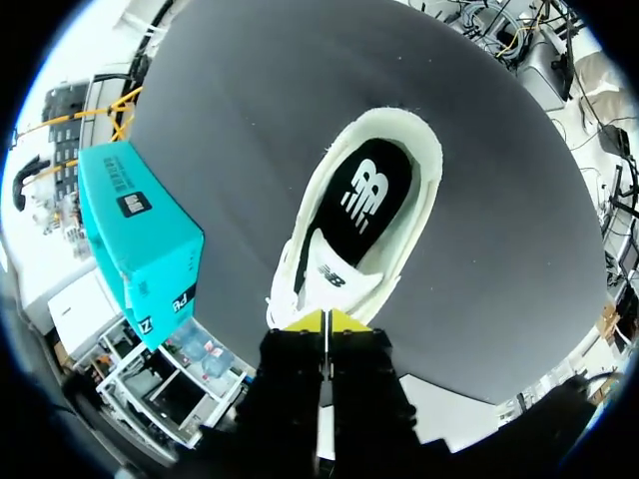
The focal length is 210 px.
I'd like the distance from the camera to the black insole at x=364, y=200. 16.4 cm.
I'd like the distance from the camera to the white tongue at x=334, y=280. 13.5 cm.
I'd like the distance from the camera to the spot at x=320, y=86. 17.7 cm.
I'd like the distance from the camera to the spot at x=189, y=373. 176.1 cm.
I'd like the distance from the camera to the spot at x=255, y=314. 32.7 cm.
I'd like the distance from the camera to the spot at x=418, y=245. 20.6 cm.
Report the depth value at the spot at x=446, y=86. 13.9 cm.
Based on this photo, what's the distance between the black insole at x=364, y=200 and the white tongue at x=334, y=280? 7.0 cm.
